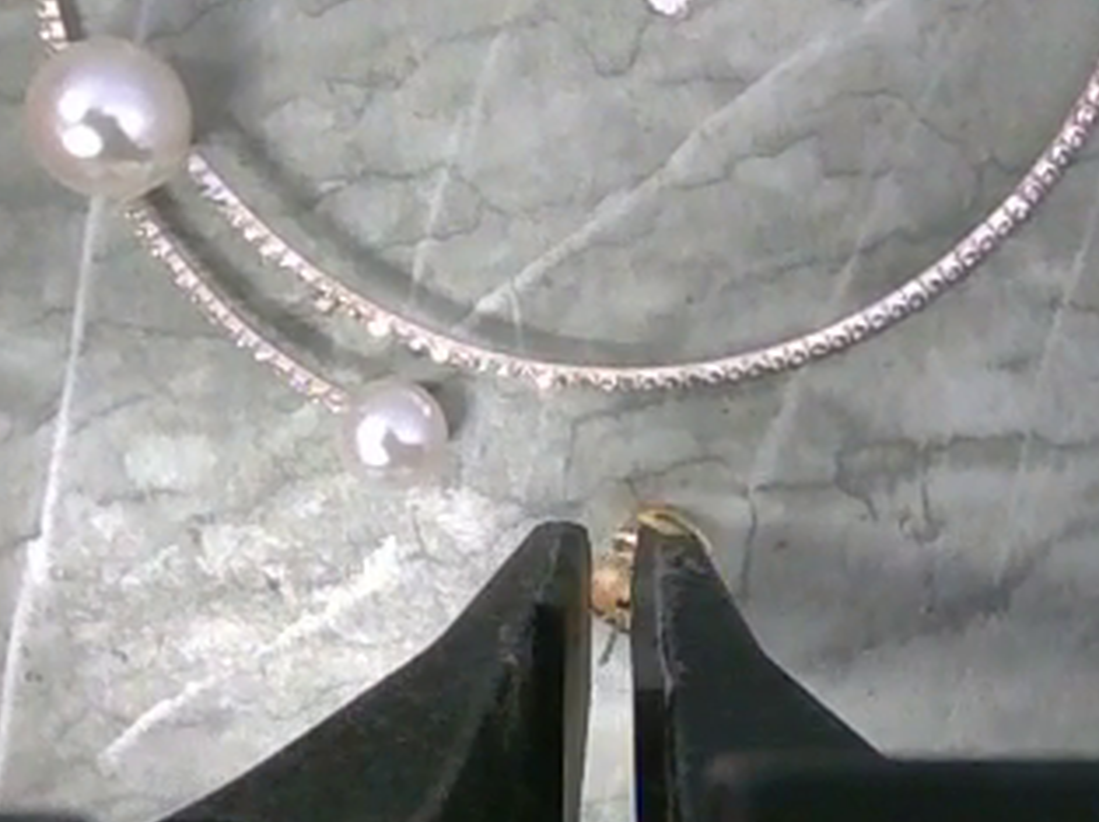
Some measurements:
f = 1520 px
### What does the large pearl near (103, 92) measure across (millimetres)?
15 millimetres

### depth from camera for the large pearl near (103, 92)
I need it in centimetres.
14.2 centimetres

